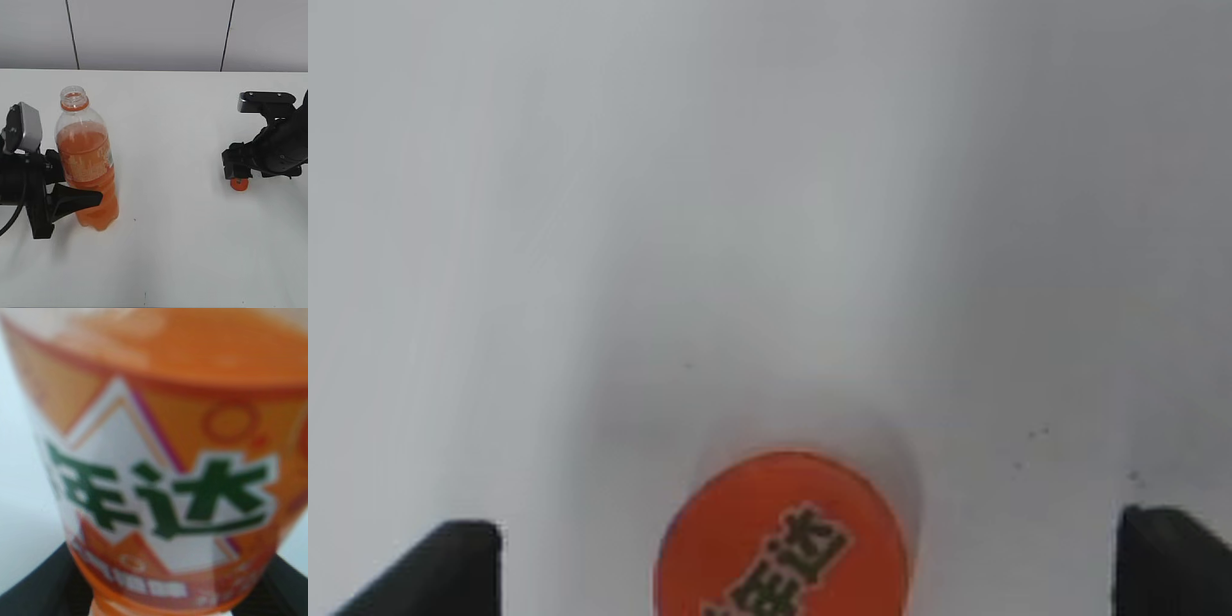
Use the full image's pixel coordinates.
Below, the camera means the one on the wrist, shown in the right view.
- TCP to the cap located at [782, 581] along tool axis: 1.7 cm
